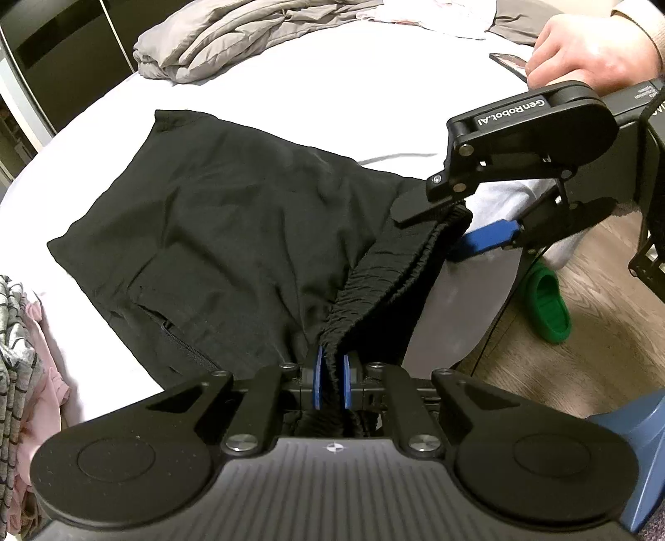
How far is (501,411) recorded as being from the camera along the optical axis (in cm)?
6.4

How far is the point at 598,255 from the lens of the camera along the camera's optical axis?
2.150 ft

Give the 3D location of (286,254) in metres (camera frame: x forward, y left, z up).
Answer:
(0.222, 0.034, 0.017)

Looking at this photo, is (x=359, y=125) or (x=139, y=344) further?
(x=359, y=125)

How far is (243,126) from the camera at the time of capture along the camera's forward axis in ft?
1.047

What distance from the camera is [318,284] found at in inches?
8.00

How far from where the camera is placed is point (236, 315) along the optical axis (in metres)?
0.207

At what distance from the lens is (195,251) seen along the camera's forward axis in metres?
0.241

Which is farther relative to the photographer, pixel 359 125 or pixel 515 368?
pixel 515 368

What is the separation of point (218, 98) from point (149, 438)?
1.877 feet

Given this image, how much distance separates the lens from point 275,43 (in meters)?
0.634

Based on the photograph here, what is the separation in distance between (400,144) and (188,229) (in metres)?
0.219

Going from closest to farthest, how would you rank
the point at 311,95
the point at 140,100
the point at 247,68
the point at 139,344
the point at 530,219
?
the point at 530,219
the point at 139,344
the point at 311,95
the point at 247,68
the point at 140,100

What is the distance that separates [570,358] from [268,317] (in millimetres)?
704

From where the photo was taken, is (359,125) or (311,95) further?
(311,95)

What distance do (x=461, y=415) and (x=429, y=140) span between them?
29.0 centimetres

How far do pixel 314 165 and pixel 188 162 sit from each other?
0.519 ft

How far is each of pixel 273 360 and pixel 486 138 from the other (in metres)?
0.169

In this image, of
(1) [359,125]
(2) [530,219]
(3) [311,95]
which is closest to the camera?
(2) [530,219]

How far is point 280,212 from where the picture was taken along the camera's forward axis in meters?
0.244

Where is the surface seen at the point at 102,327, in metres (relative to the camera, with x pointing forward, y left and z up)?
(0.225, 0.215, -0.046)

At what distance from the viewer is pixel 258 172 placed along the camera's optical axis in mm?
277

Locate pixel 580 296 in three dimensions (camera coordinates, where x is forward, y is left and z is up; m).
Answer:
(0.612, -0.632, -0.049)
